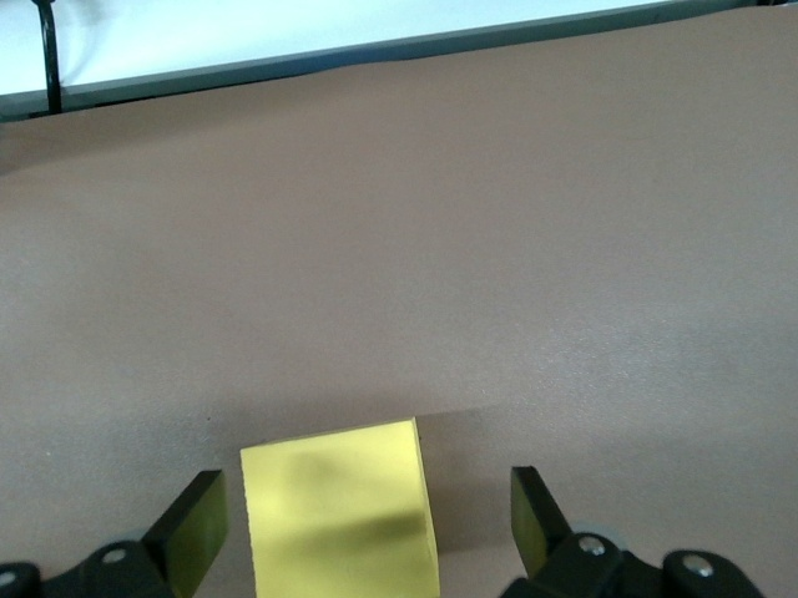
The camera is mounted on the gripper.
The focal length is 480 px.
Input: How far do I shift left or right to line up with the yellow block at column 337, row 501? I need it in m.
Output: Left 0.012 m
